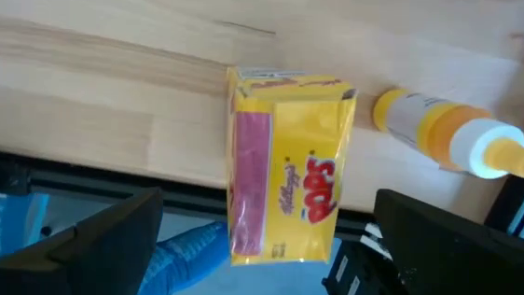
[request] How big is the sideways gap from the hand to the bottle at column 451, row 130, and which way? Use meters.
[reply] 0.095 meters right
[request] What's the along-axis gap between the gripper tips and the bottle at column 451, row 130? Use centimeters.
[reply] 5.1 centimeters
